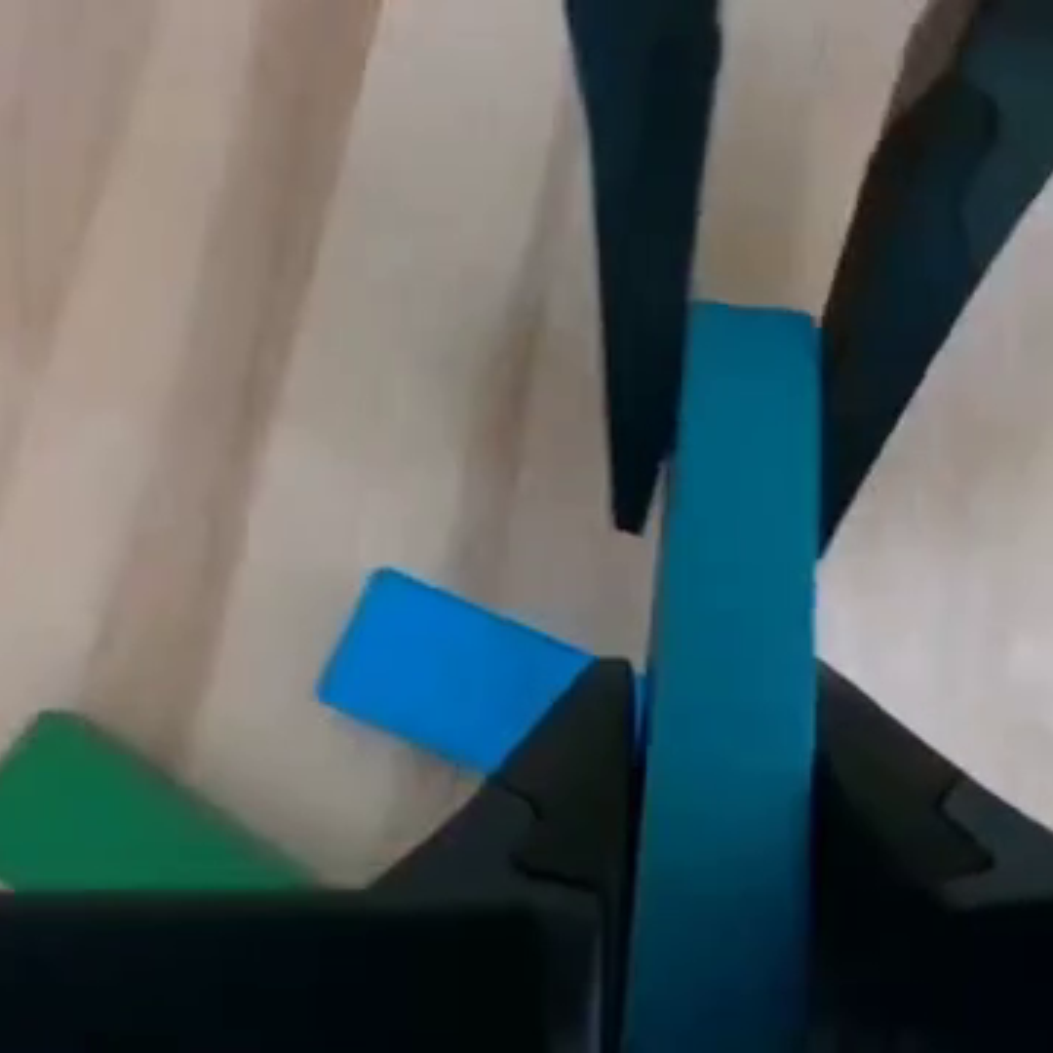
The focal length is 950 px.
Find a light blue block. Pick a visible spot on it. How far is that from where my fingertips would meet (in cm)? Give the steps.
Where the fingertips would meet: pixel (694, 693), depth ≈ 10.9 cm
Light blue block: pixel (443, 671), depth ≈ 15.3 cm
Forward = object depth - fingertip depth = 15.3 - 10.9 = 4.4 cm
Right of the fingertips ≈ -3.6 cm
Down from the fingertips ≈ 0.4 cm
Distance = √(forward² + right² + down²) = √(4.4² + (-3.6)² + 0.4²) = 5.7 cm
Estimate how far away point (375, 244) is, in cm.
18.8
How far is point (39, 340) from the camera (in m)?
0.18
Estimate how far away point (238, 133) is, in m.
0.19
